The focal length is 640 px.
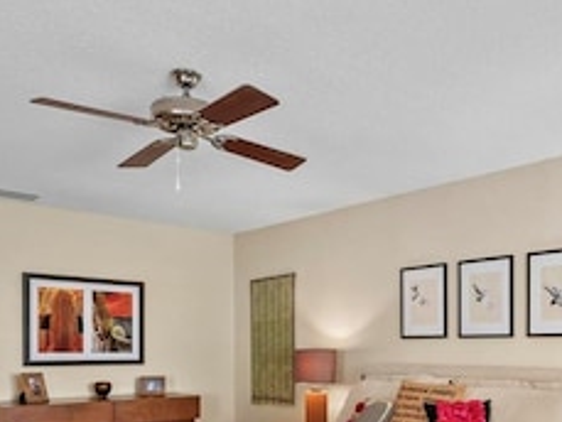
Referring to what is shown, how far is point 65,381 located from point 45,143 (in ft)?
8.85

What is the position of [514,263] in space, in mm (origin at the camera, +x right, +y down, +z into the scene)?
(1629, 380, 4300)

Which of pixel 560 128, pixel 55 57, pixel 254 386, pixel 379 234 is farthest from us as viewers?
pixel 254 386

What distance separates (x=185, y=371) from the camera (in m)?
6.65

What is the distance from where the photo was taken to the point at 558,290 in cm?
399

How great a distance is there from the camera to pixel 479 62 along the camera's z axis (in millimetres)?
2885

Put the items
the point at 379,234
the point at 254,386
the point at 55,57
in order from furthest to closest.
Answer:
1. the point at 254,386
2. the point at 379,234
3. the point at 55,57

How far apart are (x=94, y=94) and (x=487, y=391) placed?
2821mm

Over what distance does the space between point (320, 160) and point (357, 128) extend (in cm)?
66

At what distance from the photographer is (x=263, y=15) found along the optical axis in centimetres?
257

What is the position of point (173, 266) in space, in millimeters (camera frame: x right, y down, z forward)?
(-1078, 624, 6783)

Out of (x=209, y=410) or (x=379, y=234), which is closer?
(x=379, y=234)

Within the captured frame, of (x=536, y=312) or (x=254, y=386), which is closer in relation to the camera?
(x=536, y=312)

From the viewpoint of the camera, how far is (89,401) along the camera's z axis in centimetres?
570

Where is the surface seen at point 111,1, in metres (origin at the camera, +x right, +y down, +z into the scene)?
(-0.58, -0.71, 2.52)

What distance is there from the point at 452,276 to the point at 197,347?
10.4ft

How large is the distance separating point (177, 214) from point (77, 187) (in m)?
1.15

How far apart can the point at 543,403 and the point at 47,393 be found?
4.28 metres

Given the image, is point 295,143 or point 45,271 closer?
point 295,143

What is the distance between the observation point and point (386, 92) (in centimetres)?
323

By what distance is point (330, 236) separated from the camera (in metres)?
5.90

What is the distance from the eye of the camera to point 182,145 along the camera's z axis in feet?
10.3

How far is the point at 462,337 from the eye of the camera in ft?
14.9
